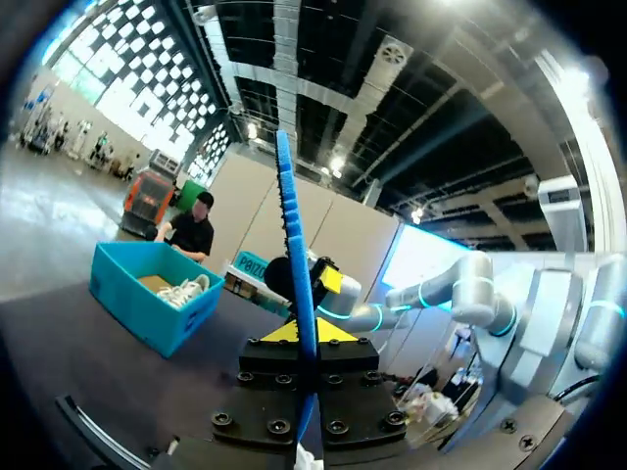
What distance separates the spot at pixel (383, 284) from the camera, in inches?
85.2
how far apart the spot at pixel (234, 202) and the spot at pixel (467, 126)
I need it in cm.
492.9
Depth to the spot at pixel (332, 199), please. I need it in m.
2.363
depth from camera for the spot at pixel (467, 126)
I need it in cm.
309.9
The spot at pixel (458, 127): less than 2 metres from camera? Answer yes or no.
no
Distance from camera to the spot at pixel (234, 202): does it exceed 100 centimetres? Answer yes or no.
yes
